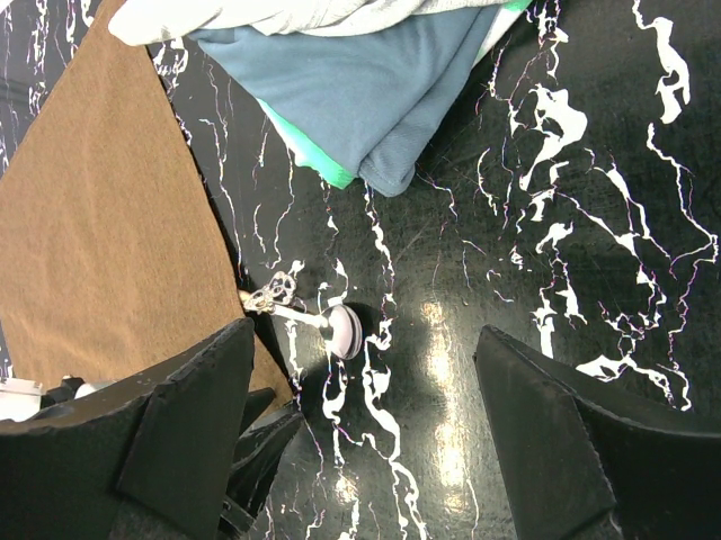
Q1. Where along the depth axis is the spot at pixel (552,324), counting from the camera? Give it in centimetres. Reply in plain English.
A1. 24.8 cm or so.

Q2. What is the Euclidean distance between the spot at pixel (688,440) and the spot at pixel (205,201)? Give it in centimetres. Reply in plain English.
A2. Best guess: 39.9 cm.

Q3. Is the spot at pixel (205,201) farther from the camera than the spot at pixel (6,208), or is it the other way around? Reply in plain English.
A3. The spot at pixel (6,208) is more distant.

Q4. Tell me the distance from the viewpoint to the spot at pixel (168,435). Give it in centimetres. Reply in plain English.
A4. Looks like 8.7 cm.

